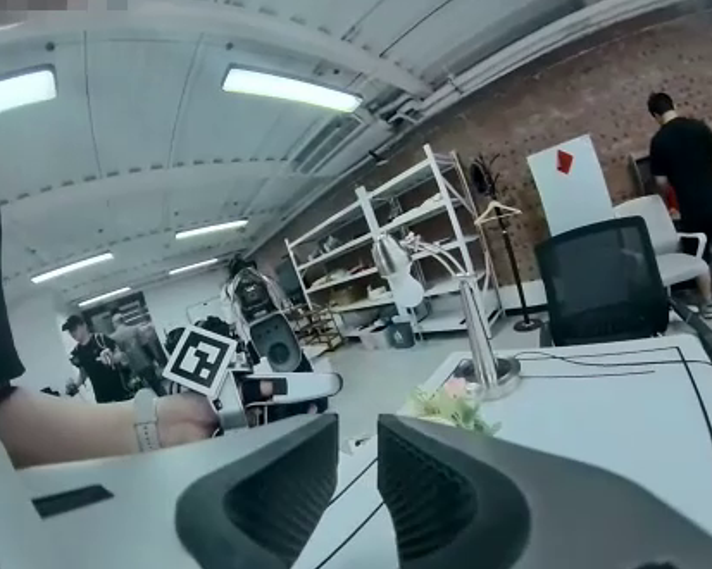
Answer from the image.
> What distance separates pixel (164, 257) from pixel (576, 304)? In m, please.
around 5.745 meters
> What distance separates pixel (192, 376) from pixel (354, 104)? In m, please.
around 2.466 meters
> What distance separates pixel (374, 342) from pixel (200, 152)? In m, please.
around 3.004 meters
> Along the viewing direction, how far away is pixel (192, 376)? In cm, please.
around 23.0 centimeters
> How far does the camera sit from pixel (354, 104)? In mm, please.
around 2033 millimeters
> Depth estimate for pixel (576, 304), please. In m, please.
around 0.862 meters
